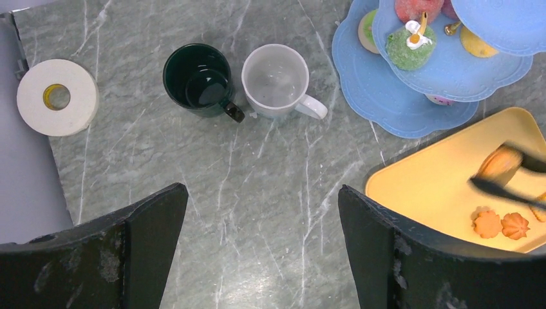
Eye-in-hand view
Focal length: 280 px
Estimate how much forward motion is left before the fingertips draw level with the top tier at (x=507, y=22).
7.1 inches
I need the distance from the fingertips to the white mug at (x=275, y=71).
12.1 inches
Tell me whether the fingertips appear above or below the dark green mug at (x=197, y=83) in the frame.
Below
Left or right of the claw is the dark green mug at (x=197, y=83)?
Left
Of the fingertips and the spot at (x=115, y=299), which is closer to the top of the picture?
The fingertips
